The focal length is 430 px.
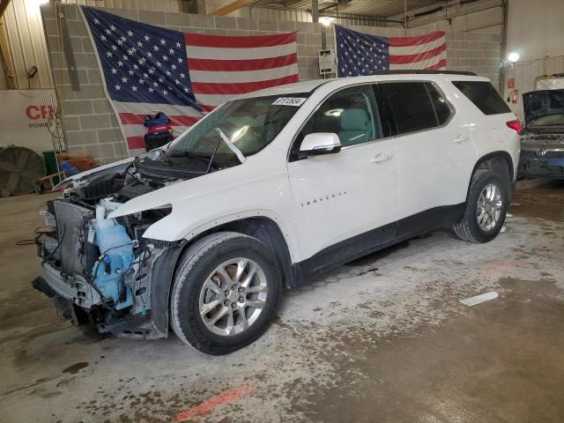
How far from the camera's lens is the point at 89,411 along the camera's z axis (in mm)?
2354

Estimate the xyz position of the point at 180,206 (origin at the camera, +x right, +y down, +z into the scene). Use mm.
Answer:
(-596, -28, 2521)

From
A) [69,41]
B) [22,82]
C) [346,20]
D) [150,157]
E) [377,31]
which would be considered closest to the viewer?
[150,157]

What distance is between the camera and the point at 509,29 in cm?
1433

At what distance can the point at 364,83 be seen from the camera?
3535 mm

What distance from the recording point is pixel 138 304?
103 inches

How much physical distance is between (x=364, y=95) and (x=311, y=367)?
2142 mm

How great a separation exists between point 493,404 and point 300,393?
101 centimetres

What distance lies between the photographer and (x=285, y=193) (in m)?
2.89

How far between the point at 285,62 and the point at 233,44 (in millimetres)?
1219

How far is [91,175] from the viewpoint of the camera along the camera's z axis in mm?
3635

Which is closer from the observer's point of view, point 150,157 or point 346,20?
point 150,157

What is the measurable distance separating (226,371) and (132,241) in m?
0.98

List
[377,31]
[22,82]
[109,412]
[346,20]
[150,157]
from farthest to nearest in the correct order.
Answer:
[346,20]
[22,82]
[377,31]
[150,157]
[109,412]

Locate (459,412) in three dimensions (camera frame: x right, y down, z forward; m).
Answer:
(0.90, 1.02, 2.18)

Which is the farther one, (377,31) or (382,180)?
(377,31)

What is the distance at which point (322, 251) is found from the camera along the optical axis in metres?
3.19

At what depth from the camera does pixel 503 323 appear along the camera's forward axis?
3.00 metres

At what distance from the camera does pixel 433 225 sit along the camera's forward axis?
401 centimetres

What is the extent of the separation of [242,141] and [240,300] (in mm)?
1139

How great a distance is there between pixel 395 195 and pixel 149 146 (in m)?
4.76

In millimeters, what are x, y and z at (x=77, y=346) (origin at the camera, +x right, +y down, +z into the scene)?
(-1456, 965, 3074)

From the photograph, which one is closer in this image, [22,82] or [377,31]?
[377,31]
